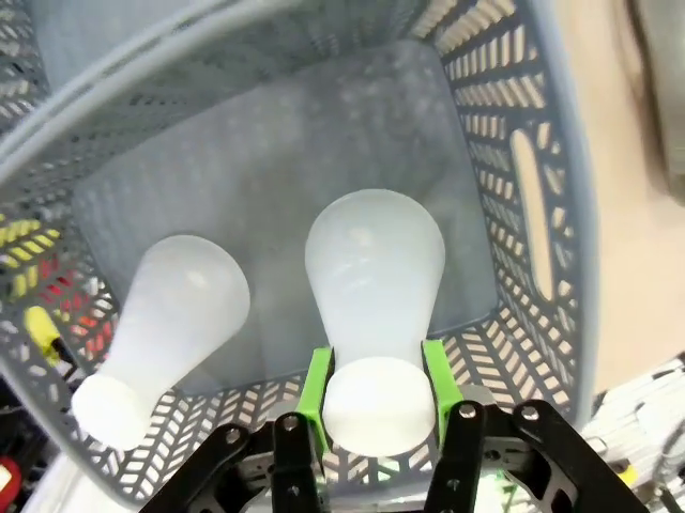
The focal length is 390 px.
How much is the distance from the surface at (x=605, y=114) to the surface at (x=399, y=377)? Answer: 0.235 metres.
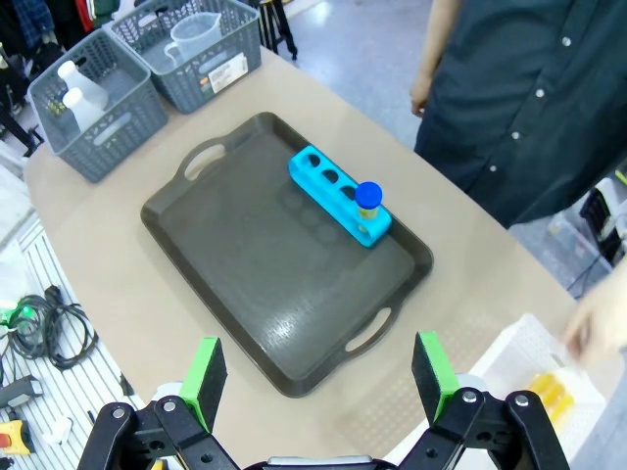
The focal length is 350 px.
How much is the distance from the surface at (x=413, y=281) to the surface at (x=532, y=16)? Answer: 0.423 metres.
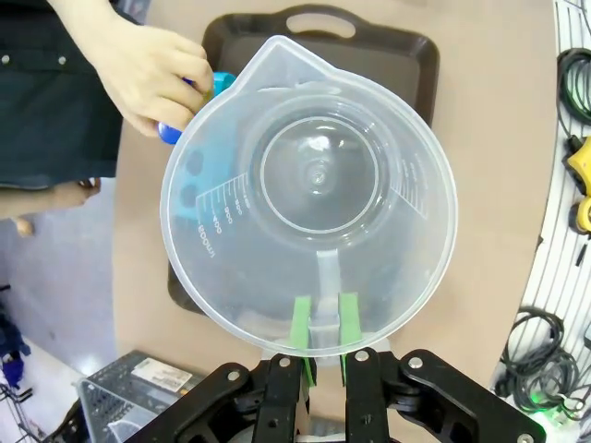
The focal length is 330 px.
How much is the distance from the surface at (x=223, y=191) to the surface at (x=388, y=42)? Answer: 0.327 metres.
